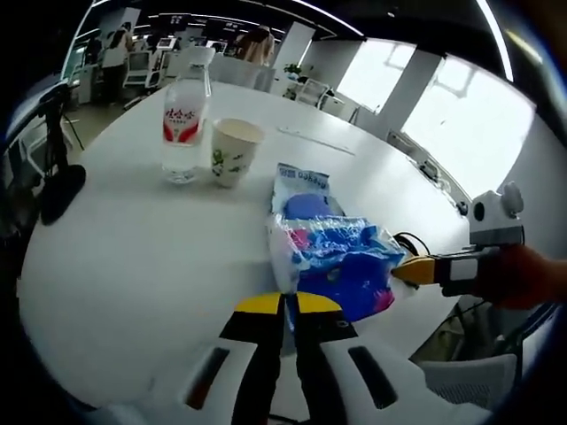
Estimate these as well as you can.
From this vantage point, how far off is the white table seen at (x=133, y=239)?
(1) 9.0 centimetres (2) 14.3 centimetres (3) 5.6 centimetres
2
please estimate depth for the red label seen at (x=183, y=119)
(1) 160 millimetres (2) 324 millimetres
1
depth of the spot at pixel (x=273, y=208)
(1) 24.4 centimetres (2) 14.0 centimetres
1
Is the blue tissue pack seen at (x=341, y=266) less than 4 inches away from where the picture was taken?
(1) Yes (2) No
2
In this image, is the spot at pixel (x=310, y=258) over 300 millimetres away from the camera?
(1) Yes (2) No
2
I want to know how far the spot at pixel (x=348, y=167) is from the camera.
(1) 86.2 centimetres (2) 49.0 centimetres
2
